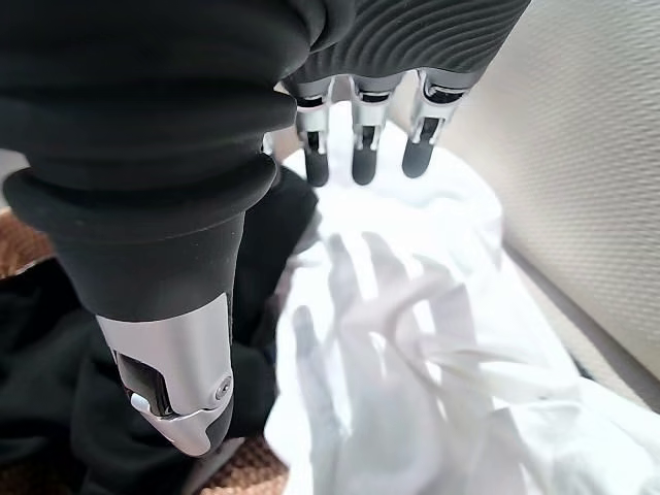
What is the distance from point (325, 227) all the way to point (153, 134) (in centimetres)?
17.5

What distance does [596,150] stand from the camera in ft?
0.525

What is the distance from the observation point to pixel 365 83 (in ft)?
0.387

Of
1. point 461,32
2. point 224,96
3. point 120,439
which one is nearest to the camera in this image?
point 224,96

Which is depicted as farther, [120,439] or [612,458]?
[120,439]

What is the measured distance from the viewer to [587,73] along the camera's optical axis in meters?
0.159

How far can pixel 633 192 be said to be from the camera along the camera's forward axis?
5.86 inches

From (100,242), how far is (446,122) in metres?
0.139

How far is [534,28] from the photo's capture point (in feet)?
0.587

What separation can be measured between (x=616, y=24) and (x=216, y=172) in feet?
0.663

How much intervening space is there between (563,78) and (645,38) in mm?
36

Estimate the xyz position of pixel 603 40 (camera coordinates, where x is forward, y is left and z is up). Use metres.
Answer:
(0.151, -0.136, 0.105)

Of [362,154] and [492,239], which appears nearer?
[362,154]

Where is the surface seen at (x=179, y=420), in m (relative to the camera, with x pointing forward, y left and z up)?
(0.084, 0.035, -0.040)

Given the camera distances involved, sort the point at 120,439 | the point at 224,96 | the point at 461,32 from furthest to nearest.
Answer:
the point at 120,439
the point at 461,32
the point at 224,96

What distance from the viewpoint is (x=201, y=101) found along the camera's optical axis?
47 millimetres

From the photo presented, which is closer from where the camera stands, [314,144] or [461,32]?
[461,32]

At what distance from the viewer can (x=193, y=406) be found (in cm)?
8.4

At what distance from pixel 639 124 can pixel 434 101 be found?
9.7 centimetres

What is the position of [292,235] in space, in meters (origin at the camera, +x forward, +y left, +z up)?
(0.220, 0.016, 0.019)

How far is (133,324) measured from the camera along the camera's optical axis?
0.068m

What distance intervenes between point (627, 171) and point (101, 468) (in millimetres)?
317

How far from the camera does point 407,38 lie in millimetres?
89
